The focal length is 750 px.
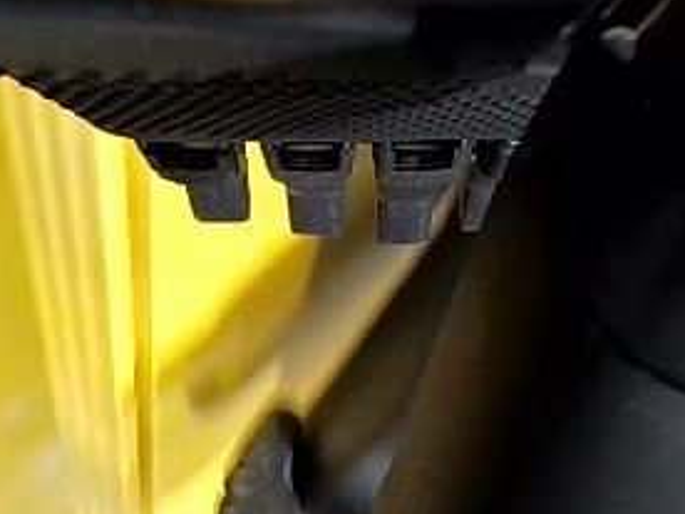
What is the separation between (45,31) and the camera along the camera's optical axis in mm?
62

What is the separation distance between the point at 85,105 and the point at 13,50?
0.025 metres

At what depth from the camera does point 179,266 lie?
0.276 meters

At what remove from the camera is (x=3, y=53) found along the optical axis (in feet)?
0.219

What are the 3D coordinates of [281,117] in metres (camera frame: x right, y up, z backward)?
(-0.007, 0.017, -0.091)

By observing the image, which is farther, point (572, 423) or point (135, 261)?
point (135, 261)

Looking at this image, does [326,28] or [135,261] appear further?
[135,261]

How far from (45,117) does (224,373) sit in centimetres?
16.7

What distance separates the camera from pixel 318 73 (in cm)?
6.6

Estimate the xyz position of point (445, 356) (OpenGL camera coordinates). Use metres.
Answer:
(0.010, -0.009, -0.069)

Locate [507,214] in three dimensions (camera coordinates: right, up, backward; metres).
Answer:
(0.013, 0.003, -0.061)

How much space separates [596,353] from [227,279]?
0.259m

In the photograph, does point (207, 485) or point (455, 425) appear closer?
point (455, 425)

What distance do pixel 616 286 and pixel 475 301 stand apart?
0.015 meters

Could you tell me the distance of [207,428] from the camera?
14.57 inches

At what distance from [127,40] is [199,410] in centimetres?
30.7

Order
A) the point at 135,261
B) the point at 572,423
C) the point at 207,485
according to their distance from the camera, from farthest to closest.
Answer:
the point at 207,485, the point at 135,261, the point at 572,423

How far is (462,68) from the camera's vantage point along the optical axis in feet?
0.204

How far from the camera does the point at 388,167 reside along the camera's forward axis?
13.5 centimetres

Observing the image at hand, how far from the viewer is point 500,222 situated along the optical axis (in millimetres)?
62

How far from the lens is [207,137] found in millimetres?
101

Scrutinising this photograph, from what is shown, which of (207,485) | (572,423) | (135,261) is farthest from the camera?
(207,485)

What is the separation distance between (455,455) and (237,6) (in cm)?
4.2
